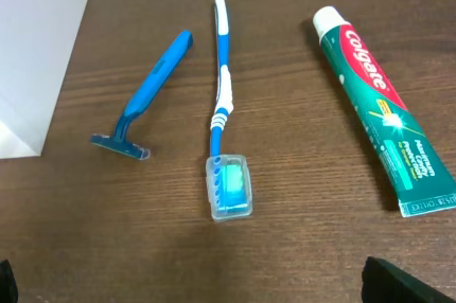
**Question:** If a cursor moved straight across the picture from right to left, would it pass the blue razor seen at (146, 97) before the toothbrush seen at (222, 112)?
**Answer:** no

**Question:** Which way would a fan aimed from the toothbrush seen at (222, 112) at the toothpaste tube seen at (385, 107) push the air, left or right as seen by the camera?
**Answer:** right

